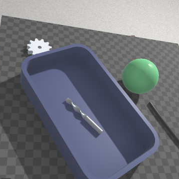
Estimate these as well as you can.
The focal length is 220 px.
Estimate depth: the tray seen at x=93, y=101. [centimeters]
That's 39.5 cm.

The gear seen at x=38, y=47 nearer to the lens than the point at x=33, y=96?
no

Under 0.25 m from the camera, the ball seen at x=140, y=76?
no

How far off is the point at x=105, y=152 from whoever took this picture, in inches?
I'd say 13.5 in.

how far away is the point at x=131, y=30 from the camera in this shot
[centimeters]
The point at x=131, y=30 sits about 211.0 cm away.

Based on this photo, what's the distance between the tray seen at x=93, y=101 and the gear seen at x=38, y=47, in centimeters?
I get 15.3 cm.

